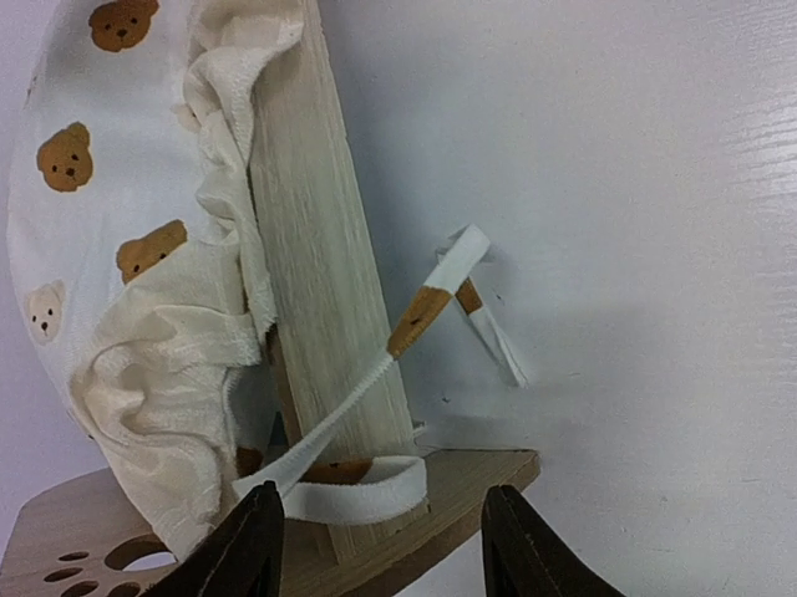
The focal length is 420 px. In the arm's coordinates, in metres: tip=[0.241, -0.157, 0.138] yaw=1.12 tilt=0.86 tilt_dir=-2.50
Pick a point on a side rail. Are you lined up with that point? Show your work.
Side rail: pixel (319, 286)
Spot straight below the gripper: (587, 384)
Gap right in the image ≈ -0.063 m
Gap up in the image ≈ 0.050 m
Image right, in the arm's axes = (cos(yaw), sin(yaw)) = (cos(1.12), sin(1.12)) = (0.436, 0.900)
Image up, in the arm's axes = (-sin(yaw), cos(yaw)) = (-0.900, 0.436)
Move = gap right × image right + gap up × image up = -0.063 × (0.436, 0.900) + 0.050 × (-0.900, 0.436) = (-0.072, -0.035) m
Goal = tip + move = (0.241, -0.157) + (-0.072, -0.035) = (0.169, -0.192) m
Length of the move = √((-0.072)² + (-0.035)²) = 0.080 m
Lined up (within 0.02 m)? 0.080 ≥ 0.02, so no
